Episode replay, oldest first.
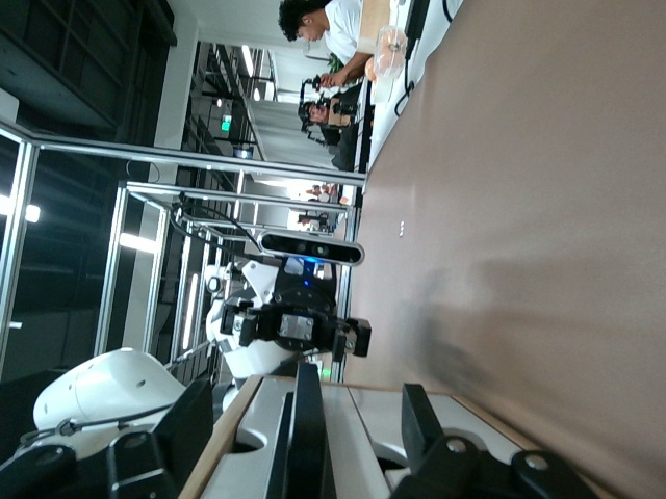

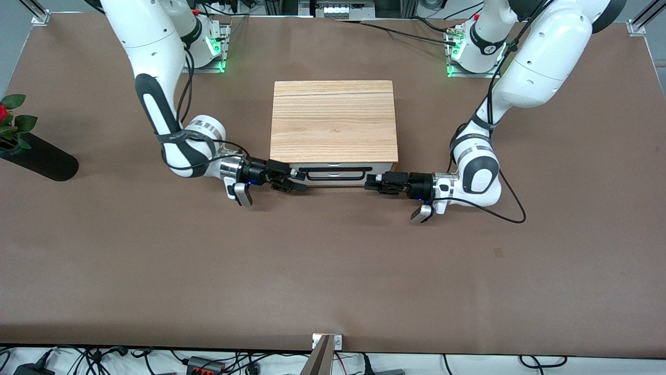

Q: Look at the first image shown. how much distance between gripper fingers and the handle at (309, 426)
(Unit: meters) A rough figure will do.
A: 0.02 m
